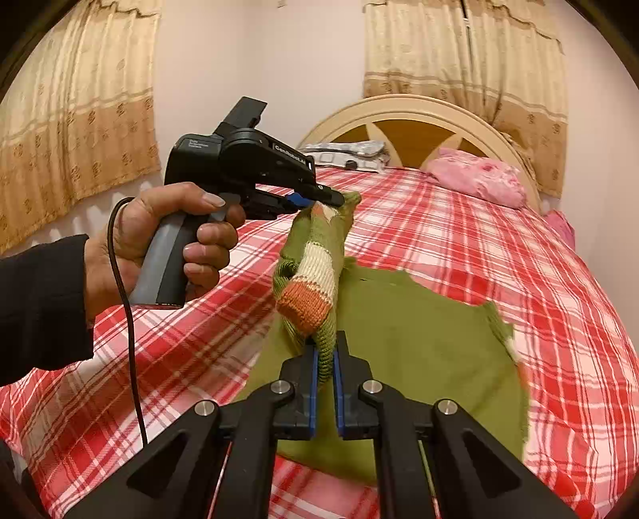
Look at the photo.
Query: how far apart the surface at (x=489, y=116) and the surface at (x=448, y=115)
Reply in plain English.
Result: The actual distance between the surface at (x=489, y=116) and the surface at (x=448, y=115) is close to 11.5 inches.
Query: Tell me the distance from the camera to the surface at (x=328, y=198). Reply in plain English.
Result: In this image, the depth of the surface at (x=328, y=198) is roughly 9.2 inches.
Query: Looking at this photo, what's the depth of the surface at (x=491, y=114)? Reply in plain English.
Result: Seen from the camera, the surface at (x=491, y=114) lies at a depth of 40.7 inches.
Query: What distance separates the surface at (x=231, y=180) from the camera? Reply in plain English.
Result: From the viewpoint of this photo, the surface at (x=231, y=180) is 6.5 inches away.
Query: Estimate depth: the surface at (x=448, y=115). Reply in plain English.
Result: The distance from the camera to the surface at (x=448, y=115) is 45.6 inches.
